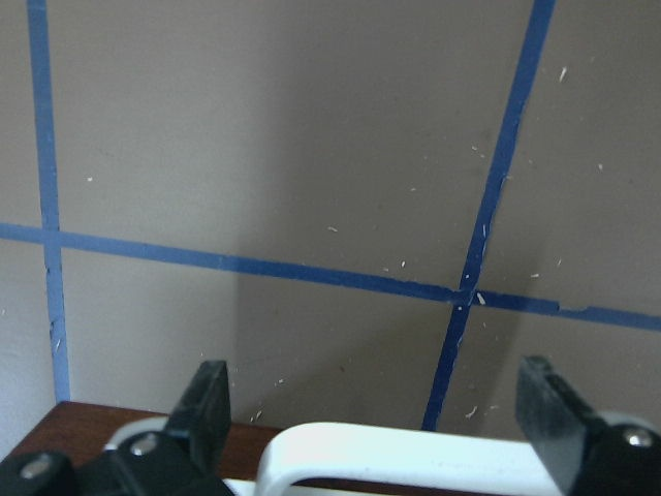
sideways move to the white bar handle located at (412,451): 1.3 centimeters right
